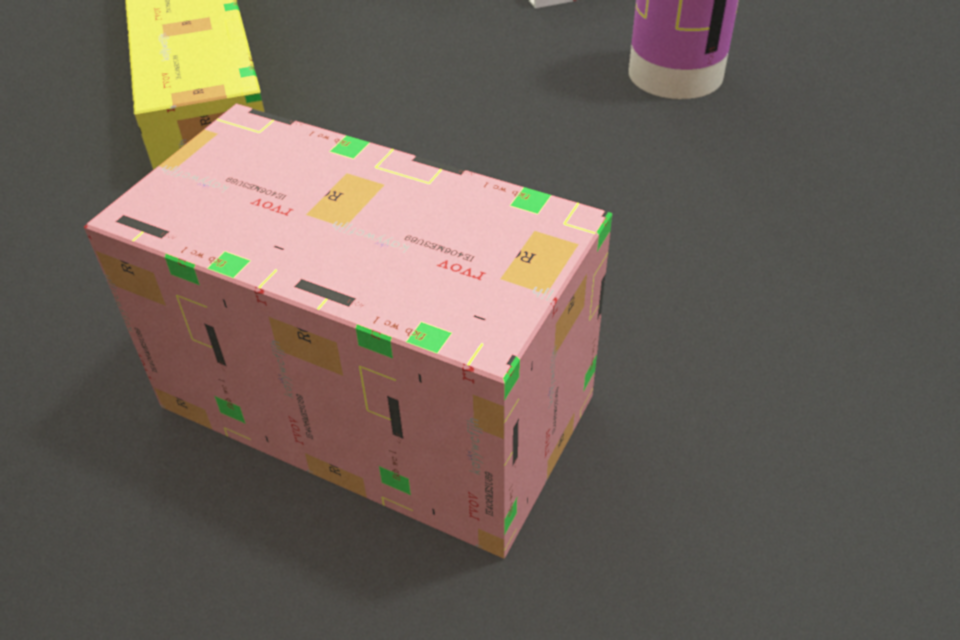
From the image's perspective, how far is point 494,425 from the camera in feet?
0.700

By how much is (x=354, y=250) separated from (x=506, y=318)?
0.150ft

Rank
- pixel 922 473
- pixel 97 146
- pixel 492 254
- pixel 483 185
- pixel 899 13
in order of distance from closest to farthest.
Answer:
1. pixel 492 254
2. pixel 483 185
3. pixel 922 473
4. pixel 97 146
5. pixel 899 13

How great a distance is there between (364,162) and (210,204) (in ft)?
0.145

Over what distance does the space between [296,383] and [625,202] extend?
176mm

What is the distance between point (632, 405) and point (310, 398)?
0.351 feet

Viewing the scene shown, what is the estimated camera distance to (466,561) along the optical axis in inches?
10.06

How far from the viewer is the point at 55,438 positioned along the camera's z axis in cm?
28.9

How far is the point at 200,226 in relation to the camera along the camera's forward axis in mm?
239

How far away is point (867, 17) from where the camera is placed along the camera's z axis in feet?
1.543

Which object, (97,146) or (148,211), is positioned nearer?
(148,211)

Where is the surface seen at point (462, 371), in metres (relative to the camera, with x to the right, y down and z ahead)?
(-0.004, 0.012, 0.205)

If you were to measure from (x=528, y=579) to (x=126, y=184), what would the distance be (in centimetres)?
24.5

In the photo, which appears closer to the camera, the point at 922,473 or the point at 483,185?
the point at 483,185

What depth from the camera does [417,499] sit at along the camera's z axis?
0.256 m

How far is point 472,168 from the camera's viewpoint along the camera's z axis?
385 millimetres

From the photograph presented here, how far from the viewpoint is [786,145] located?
1.288ft

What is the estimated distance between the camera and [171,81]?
370 mm

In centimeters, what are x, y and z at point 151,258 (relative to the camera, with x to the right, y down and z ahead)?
(-8.6, -1.6, 23.6)

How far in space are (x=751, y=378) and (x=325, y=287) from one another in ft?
0.501

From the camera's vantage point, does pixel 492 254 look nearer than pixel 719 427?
Yes

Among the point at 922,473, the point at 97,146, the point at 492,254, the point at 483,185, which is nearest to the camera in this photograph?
the point at 492,254

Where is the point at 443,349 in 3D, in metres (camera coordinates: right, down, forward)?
(-0.008, 0.007, 0.207)
